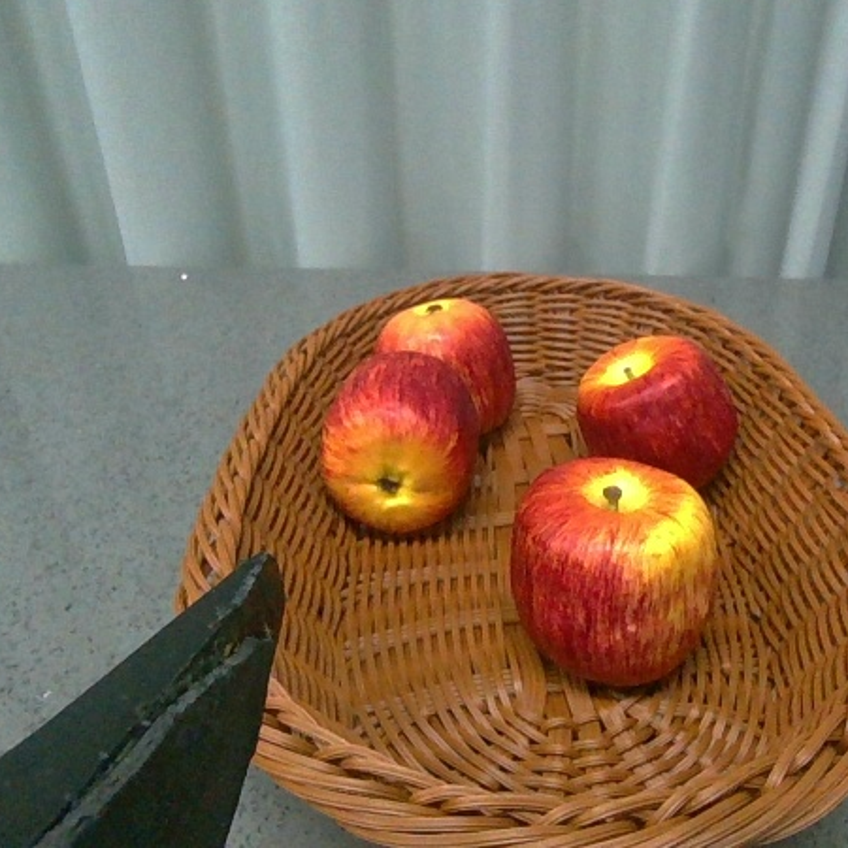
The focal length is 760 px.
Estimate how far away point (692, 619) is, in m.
0.23
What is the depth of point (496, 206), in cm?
62.2
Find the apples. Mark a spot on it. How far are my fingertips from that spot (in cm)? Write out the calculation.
Where the fingertips would meet: at (583, 565), depth ≈ 10.2 cm
Apples: at (613, 568), depth ≈ 22.7 cm
Ahead = object depth - fingertip depth = 22.7 - 10.2 = 12.5 cm
Right of the fingertips ≈ 2.0 cm
Down from the fingertips ≈ 2.7 cm
Total distance = √(ahead² + right² + down²) = √(12.5² + 2.0² + 2.7²) = 12.9 cm
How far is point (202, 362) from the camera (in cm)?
49.2
